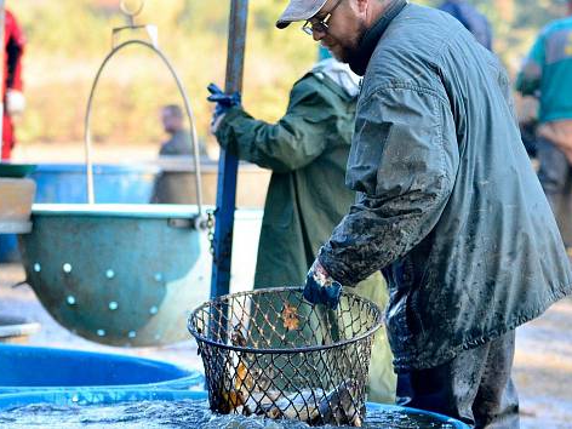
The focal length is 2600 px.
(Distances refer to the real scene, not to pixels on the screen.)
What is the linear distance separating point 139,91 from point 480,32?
124ft

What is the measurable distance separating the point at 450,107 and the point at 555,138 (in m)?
14.3

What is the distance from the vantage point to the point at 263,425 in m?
6.12

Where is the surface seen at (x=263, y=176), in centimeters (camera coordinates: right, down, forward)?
(-13, -23, 1541)

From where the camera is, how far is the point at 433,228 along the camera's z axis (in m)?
6.94

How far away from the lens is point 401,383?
25.3 ft

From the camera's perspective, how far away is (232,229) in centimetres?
997

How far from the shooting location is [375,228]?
6.63 m

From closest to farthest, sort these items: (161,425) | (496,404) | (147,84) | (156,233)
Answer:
(161,425) → (496,404) → (156,233) → (147,84)

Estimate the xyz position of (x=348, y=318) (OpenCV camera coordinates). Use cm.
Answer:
(23, 38, 960)

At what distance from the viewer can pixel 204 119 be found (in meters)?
51.1

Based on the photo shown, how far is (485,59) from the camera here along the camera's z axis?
7.34 meters

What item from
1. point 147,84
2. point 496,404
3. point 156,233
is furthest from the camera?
point 147,84

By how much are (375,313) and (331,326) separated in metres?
2.53

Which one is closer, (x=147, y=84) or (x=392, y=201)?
(x=392, y=201)

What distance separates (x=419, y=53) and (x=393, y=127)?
33 cm

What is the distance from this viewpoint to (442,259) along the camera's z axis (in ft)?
23.0

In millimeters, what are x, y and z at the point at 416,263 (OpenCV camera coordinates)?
(358, 135, 7151)

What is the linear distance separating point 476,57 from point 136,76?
4796 cm

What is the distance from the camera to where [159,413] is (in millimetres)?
6709

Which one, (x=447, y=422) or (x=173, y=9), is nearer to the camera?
(x=447, y=422)

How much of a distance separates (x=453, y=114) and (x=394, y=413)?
0.80 meters
